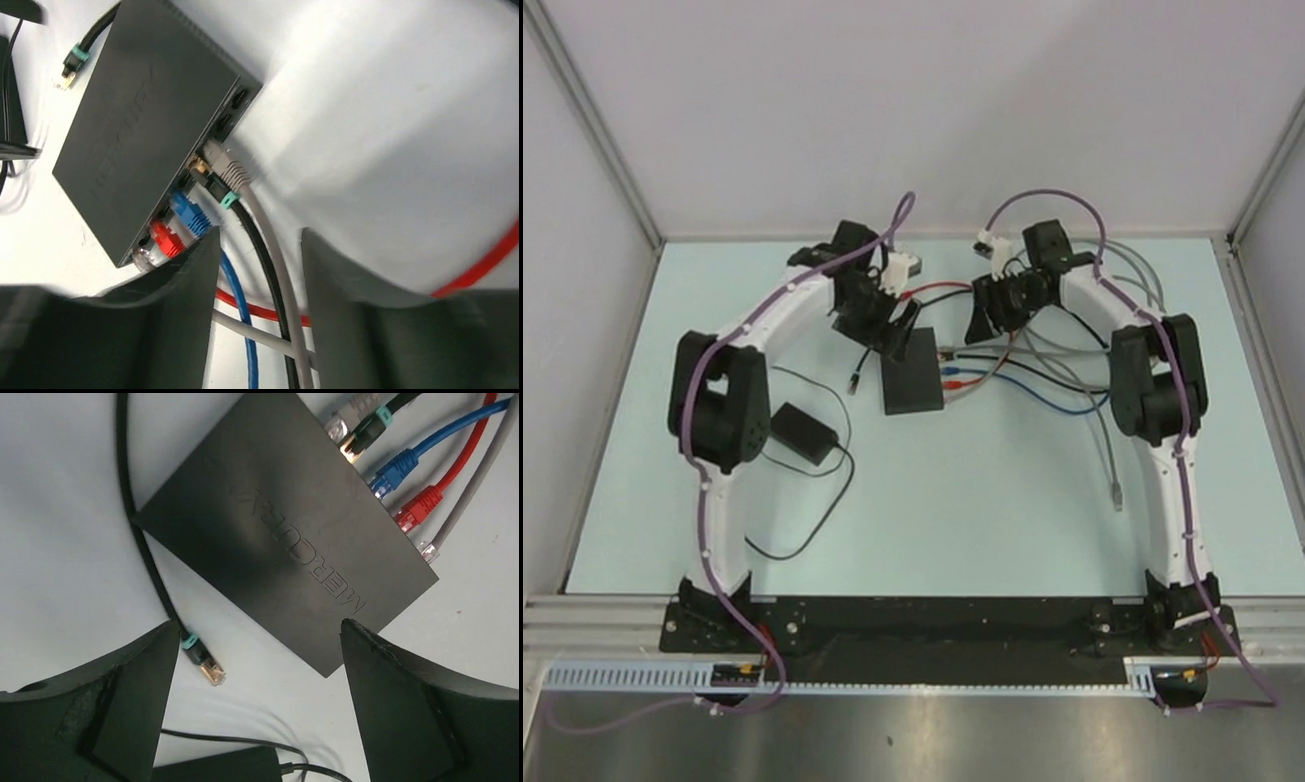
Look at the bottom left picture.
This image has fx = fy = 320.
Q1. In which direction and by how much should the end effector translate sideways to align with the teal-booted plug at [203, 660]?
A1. Laterally, the teal-booted plug at [203, 660] lies away from the gripper tips by 40 mm to the left.

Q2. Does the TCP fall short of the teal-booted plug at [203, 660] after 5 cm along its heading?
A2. No.

